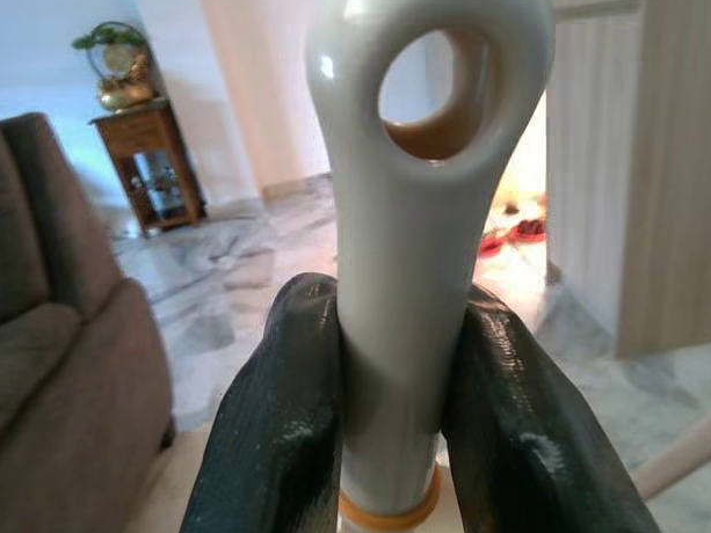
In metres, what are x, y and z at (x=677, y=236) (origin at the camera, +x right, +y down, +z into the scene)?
(0.689, -0.063, 1.004)

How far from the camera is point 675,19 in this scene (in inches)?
32.25

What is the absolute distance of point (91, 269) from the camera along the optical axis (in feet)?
3.005

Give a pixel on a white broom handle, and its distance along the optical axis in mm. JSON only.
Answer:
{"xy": [404, 218], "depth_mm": 61}

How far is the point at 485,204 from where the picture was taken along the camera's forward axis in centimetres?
6.6

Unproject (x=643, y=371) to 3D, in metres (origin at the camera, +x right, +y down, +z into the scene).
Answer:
(0.680, 0.248, 1.113)

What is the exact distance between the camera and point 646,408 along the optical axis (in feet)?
3.321

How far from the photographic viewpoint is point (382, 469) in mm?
88

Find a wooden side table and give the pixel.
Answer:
[154,161]

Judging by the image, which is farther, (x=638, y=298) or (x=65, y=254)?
(x=638, y=298)

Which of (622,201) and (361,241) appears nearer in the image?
(361,241)

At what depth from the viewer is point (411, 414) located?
79 mm

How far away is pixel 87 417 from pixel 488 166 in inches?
37.08

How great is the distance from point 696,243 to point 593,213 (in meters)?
0.218

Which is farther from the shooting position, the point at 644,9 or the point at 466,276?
the point at 644,9

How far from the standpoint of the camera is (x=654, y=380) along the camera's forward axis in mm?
1080

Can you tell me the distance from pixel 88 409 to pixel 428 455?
906 millimetres

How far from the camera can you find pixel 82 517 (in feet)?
2.623

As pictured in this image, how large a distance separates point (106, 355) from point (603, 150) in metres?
1.110
